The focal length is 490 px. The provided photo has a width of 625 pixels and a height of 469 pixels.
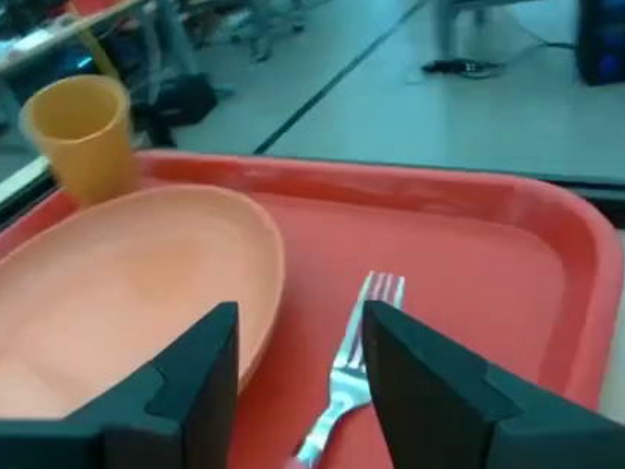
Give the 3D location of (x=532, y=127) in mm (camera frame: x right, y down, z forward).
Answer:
(825, -408, 1958)

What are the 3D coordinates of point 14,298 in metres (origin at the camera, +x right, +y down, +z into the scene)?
(-0.209, 0.045, 0.316)

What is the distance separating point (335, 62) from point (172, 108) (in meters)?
1.050

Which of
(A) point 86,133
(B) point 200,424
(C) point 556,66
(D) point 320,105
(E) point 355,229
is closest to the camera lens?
(B) point 200,424

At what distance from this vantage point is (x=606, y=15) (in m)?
1.927

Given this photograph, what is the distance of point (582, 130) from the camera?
1.859m

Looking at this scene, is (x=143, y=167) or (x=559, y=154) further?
(x=559, y=154)

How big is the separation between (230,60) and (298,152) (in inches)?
70.36

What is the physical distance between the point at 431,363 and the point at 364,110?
2.442 m

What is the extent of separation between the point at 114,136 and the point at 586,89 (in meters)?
2.152

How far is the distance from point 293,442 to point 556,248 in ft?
0.556

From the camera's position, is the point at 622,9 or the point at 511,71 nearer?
the point at 622,9

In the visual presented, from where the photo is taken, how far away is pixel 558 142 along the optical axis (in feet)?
6.017

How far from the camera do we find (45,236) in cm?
35.0

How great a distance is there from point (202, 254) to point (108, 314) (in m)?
0.073

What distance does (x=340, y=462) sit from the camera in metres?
0.205

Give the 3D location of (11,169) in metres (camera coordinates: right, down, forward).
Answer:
(-2.062, -0.450, 3.087)

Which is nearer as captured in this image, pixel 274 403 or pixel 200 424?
pixel 200 424

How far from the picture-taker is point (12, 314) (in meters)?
0.309

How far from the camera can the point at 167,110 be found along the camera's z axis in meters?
2.854

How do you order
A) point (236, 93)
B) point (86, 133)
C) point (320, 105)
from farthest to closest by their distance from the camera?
point (236, 93) > point (320, 105) > point (86, 133)

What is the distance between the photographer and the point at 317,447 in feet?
0.674

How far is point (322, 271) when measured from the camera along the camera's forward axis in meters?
0.302
